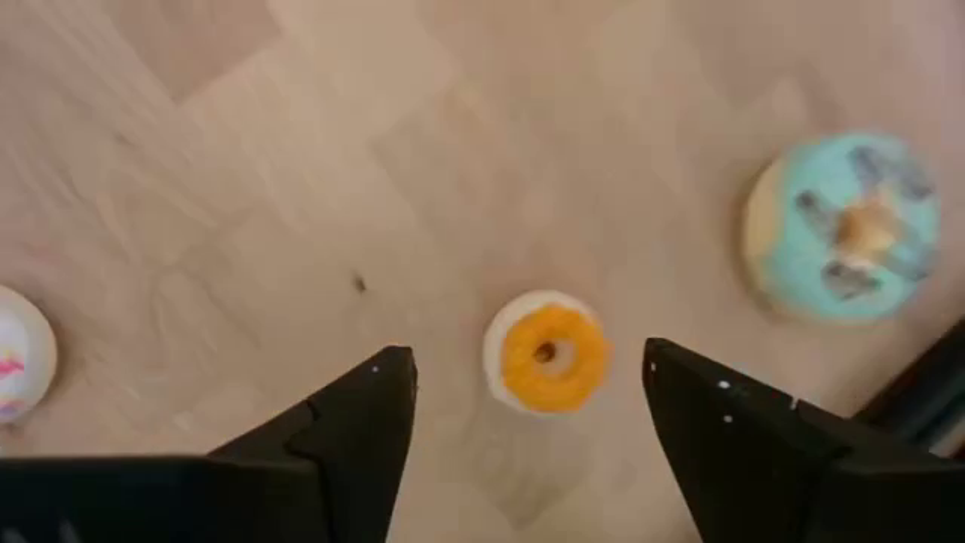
> With x counting up from the image's left edge, would assigning the orange-iced donut near [549, 355]'s x to the mint donut near [848, 227] by mistake give an x that is too large or too small?
too small
> Which direction, as seen by the camera, would carry the orange-iced donut near [549, 355] away from the mint donut near [848, 227] rather than toward it: left or right?
left
> After applying np.flipud to the image, which would appear lower, the mint donut near [848, 227] or the orange-iced donut near [549, 355]?
the mint donut
